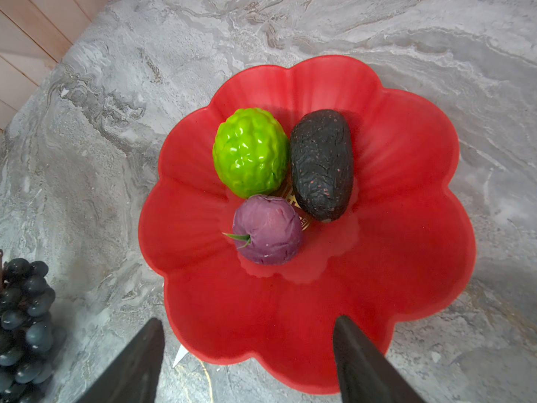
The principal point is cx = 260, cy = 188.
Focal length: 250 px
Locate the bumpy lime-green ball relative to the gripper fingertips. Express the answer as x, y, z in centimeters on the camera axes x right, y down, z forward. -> (0.4, -7.9, 10.7)
